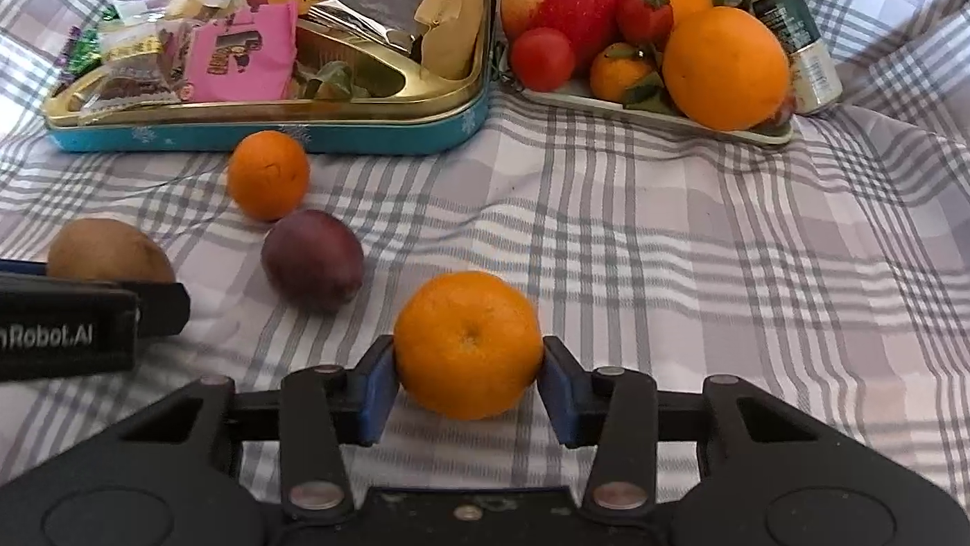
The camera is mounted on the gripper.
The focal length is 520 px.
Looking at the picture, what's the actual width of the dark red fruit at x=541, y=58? 3.4 cm
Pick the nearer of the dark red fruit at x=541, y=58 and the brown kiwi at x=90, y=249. The brown kiwi
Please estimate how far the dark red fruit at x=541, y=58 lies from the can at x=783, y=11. 20.2 cm
